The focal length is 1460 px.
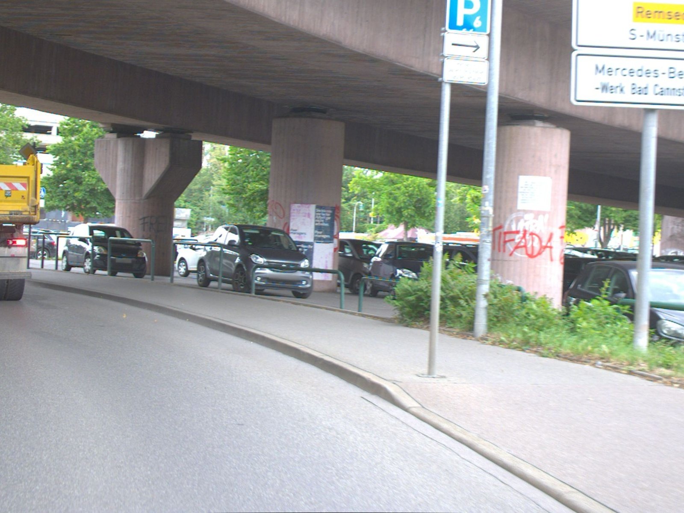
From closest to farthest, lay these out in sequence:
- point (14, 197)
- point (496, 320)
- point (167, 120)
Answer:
point (496, 320) → point (14, 197) → point (167, 120)

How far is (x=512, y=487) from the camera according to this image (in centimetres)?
864

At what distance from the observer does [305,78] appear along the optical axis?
1385 inches

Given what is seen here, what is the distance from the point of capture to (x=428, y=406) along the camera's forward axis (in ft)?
39.9

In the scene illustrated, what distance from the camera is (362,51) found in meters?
29.4

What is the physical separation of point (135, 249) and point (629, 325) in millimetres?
25067

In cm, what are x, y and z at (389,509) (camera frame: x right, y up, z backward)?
(26, -137, -797)

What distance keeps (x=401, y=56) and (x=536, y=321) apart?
37.2 ft

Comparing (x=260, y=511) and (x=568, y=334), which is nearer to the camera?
(x=260, y=511)

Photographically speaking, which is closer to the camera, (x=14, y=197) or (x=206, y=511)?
(x=206, y=511)

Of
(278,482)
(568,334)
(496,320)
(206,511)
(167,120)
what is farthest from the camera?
(167,120)

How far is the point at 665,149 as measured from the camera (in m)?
42.3

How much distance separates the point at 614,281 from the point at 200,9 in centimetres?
1177

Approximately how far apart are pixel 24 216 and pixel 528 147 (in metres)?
13.6

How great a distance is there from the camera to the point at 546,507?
8036 mm

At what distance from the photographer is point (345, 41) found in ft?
93.1

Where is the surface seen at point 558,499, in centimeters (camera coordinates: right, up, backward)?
(121, -135, -823)

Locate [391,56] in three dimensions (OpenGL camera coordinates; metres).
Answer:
(1.01, 4.03, -29.71)

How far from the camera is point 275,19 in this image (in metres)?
26.7

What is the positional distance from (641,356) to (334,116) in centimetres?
2519

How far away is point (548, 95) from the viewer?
3428 cm

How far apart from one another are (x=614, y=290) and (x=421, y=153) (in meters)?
39.0

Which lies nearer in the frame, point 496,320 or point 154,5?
point 496,320
